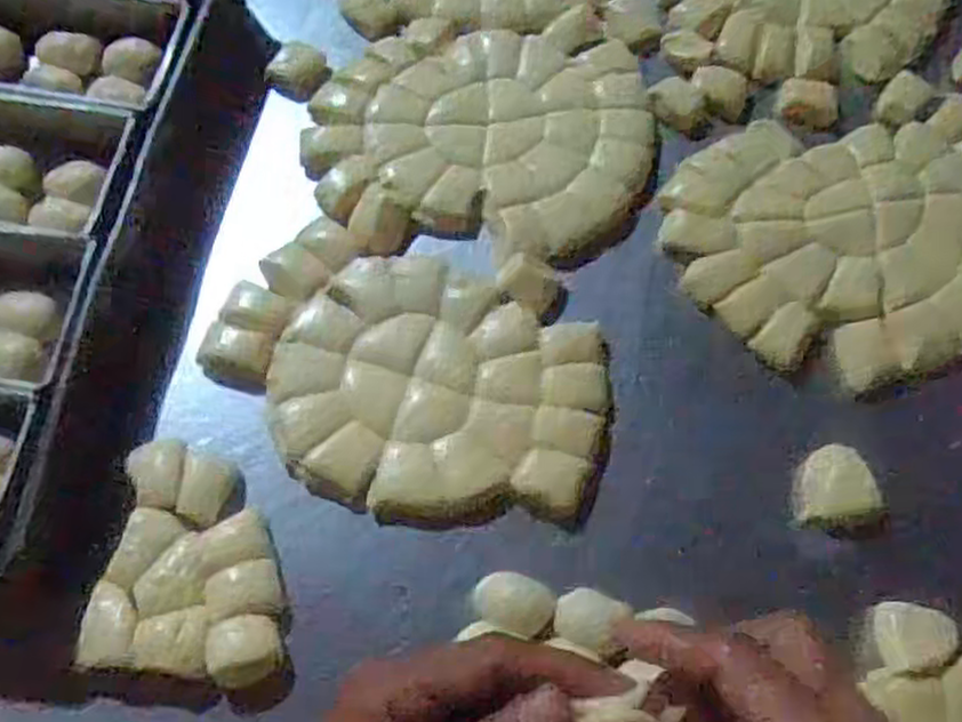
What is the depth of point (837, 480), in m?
0.52
